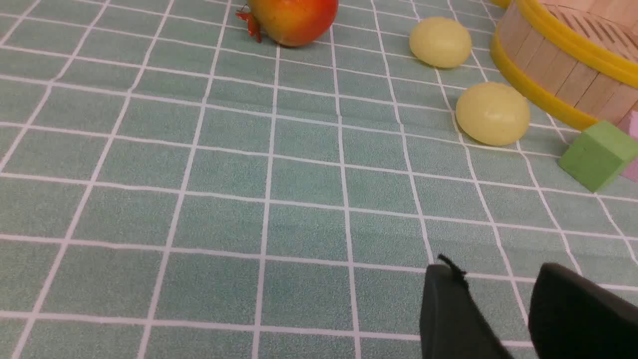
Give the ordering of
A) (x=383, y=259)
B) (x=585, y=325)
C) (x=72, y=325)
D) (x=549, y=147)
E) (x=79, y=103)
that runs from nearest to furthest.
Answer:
(x=585, y=325) → (x=72, y=325) → (x=383, y=259) → (x=79, y=103) → (x=549, y=147)

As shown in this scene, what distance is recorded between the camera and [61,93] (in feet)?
0.94

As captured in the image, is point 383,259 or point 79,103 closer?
point 383,259

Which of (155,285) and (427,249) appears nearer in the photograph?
(155,285)

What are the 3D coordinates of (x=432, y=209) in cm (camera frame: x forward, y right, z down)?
(28.7, 7.1, 1.6)

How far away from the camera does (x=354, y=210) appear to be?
0.893ft

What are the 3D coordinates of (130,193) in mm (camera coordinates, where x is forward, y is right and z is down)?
(244, -103, 5)

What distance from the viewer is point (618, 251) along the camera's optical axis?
29.9 cm

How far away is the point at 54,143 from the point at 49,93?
0.05 m

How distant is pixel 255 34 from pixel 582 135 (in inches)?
10.49

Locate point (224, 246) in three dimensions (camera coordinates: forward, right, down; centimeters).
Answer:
(23.4, -5.1, 3.2)

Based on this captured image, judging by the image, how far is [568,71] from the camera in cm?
37.4

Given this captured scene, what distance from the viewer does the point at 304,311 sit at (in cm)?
21.8

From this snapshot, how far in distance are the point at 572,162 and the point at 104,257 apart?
323 mm

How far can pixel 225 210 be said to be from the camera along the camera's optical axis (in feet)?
0.82

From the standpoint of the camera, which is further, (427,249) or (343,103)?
(343,103)

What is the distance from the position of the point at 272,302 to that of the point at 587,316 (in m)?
0.15

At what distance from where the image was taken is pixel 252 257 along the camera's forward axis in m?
0.23

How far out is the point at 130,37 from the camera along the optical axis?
348 mm

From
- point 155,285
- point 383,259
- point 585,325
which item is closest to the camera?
point 585,325

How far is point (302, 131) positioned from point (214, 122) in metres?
0.06

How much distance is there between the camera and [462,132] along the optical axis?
354 mm

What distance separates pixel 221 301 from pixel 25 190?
0.384ft
